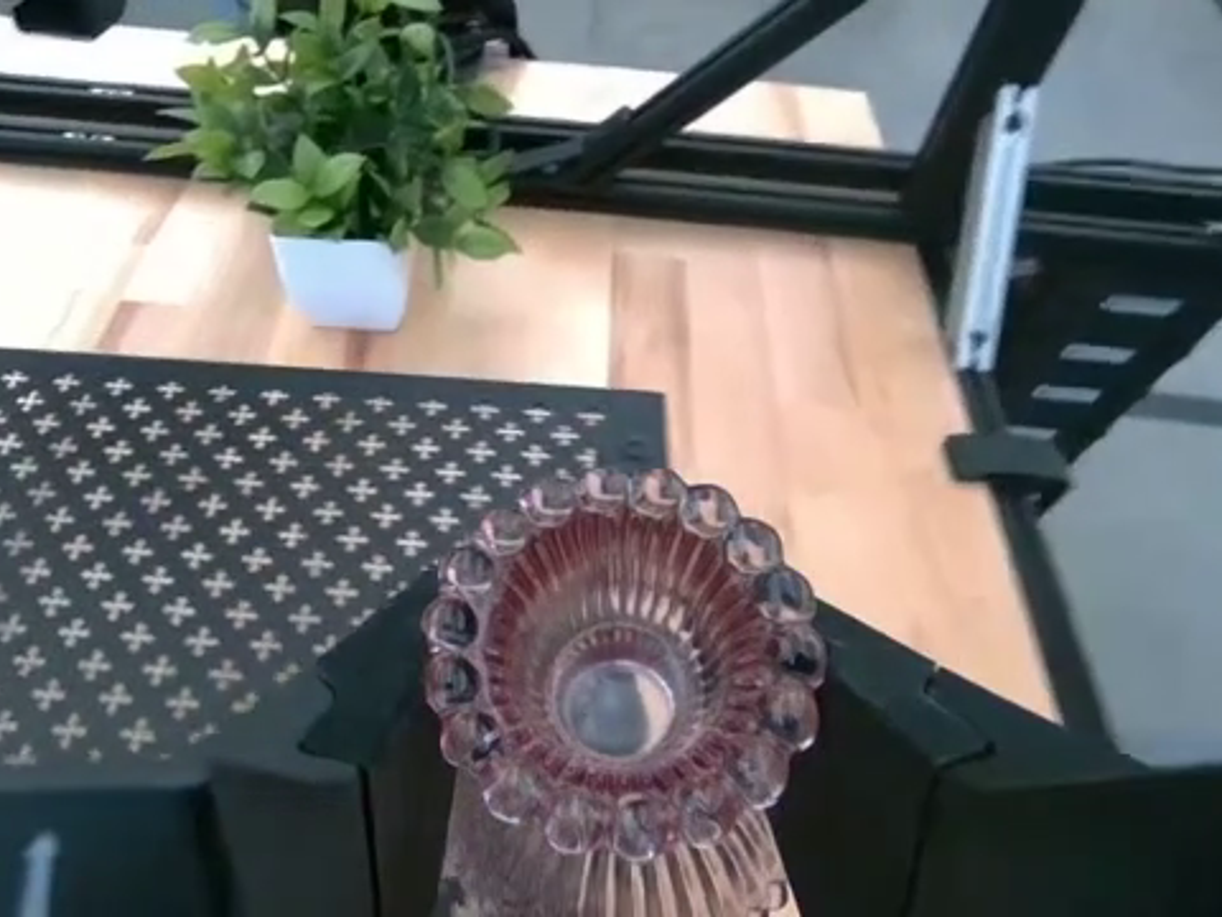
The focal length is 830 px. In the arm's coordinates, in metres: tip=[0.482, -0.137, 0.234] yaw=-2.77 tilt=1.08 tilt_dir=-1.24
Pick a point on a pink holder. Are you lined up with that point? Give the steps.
Pink holder: pixel (625, 668)
Going straight down, the gripper lands at: (602, 610)
Offset right in the image ≈ 0.001 m
Offset up in the image ≈ -0.015 m
Image right, in the arm's axes = (cos(yaw), sin(yaw)) = (cos(-2.77), sin(-2.77)) = (-0.932, -0.363)
Image up, in the arm's axes = (-sin(yaw), cos(yaw)) = (0.363, -0.932)
Move = offset right × image right + offset up × image up = 0.001 × (-0.932, -0.363) + (-0.015) × (0.363, -0.932) = (-0.006, 0.014) m
Goal = tip + move = (0.482, -0.137) + (-0.006, 0.014) = (0.476, -0.123) m
Distance to move = √((-0.006)² + 0.014²) = 0.015 m
Lined up (within 0.02 m)? 0.015 < 0.02, so yes
